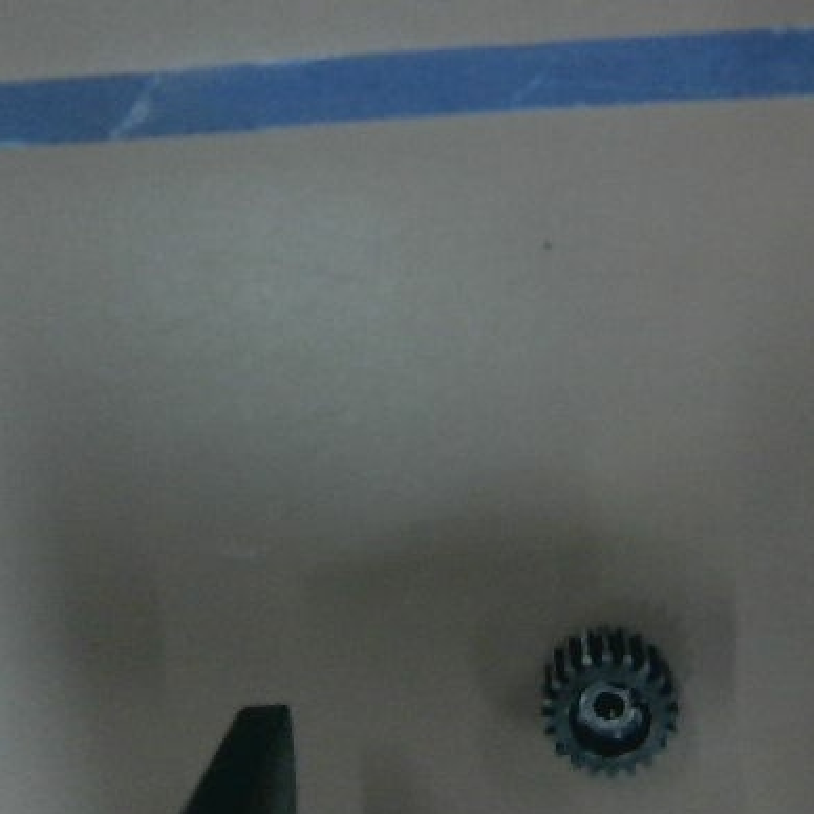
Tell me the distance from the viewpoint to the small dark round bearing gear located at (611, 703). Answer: roughly 159 millimeters
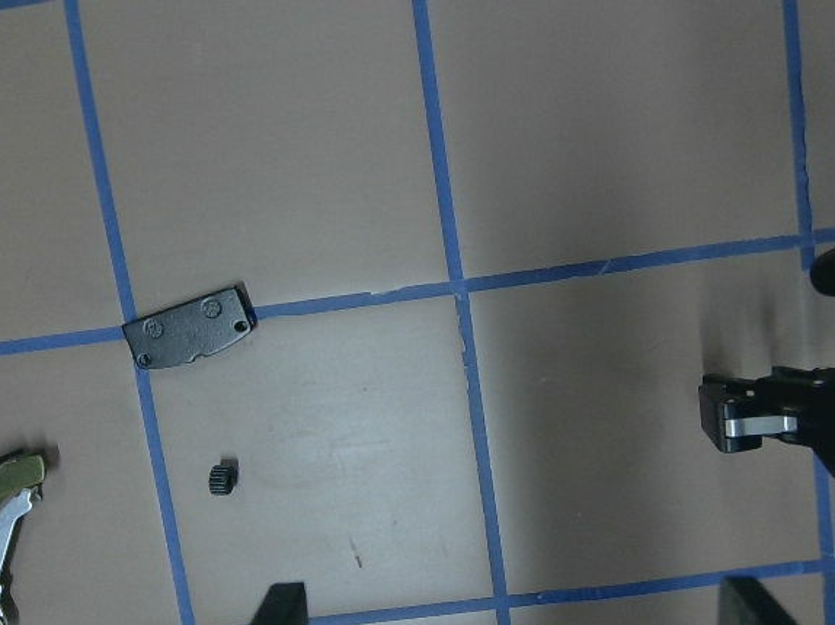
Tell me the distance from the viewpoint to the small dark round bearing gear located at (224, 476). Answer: roughly 488 millimeters
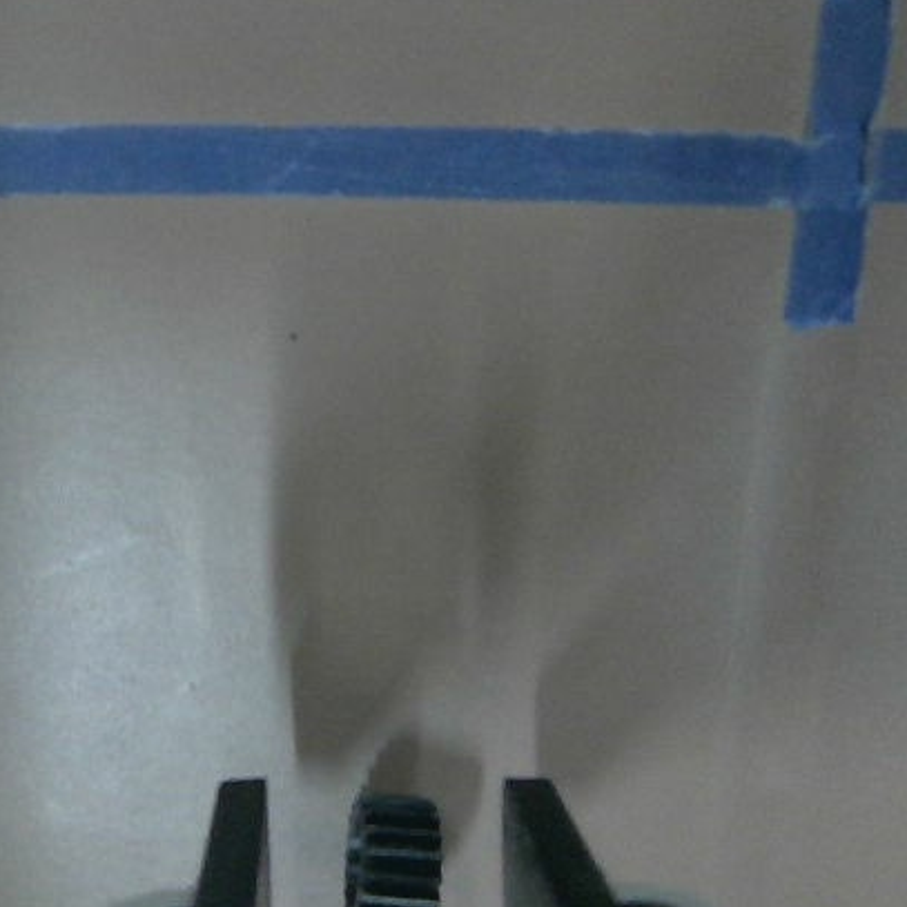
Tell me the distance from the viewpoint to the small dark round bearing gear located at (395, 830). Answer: roughly 166 millimeters
